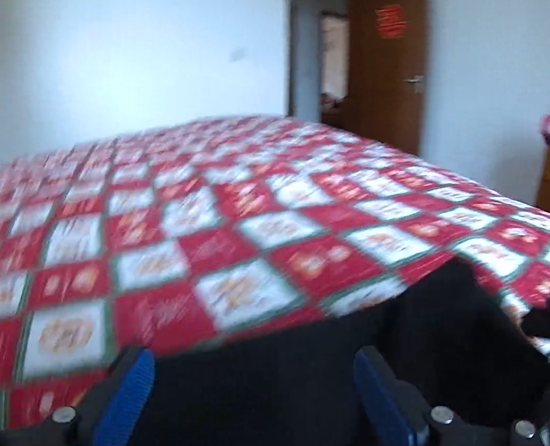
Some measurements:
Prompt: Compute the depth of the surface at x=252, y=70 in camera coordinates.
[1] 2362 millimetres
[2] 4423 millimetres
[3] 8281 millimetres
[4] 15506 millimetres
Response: [1] 2362 millimetres

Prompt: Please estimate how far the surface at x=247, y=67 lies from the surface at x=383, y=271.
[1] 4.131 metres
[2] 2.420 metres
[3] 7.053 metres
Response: [2] 2.420 metres

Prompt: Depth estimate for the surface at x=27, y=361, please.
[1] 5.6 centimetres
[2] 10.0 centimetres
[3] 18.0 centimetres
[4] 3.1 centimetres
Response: [3] 18.0 centimetres

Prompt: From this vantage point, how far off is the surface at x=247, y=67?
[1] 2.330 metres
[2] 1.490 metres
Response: [1] 2.330 metres

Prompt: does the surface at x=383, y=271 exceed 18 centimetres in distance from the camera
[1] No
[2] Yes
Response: [2] Yes

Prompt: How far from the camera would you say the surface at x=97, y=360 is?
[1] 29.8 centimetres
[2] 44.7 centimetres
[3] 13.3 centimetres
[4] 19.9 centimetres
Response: [4] 19.9 centimetres

